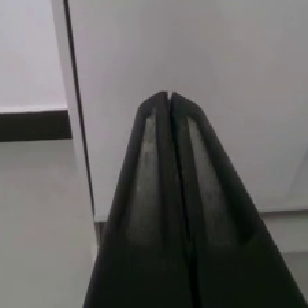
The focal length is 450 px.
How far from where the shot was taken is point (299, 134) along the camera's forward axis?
51.3cm

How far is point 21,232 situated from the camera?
754 millimetres

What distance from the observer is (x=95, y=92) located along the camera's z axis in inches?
16.76

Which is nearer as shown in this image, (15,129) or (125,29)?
(125,29)

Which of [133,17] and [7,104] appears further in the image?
[7,104]

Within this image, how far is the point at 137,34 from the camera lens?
383 millimetres

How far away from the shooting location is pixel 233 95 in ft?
1.486

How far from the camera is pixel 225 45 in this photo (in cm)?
40.4

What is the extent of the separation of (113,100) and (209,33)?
11.5cm

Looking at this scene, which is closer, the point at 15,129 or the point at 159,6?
the point at 159,6

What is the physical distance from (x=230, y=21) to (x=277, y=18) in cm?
4.1

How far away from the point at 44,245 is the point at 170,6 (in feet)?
1.667

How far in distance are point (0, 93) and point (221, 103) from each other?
46.5cm

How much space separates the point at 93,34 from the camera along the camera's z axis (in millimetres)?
376

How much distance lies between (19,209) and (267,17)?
0.558 metres

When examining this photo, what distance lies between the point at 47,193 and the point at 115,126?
1.224 ft

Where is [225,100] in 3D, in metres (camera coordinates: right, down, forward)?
(0.072, -0.056, 0.458)

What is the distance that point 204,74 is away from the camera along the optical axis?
42.7 cm

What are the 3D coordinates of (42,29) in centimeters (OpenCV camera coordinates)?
(-17.7, -19.7, 68.2)

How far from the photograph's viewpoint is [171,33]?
0.386 meters

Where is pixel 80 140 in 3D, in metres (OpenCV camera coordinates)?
(-0.080, -0.015, 0.471)
